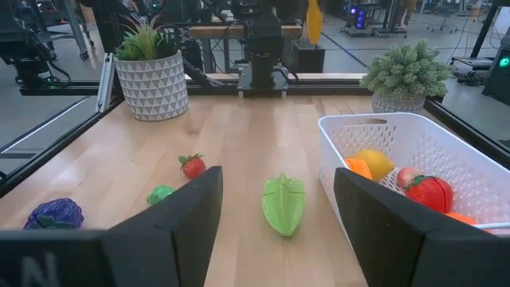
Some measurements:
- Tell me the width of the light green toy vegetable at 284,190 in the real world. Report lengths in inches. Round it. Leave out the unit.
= 2
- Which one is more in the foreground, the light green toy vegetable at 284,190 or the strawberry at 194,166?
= light green toy vegetable
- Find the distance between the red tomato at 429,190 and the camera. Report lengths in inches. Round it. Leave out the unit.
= 11
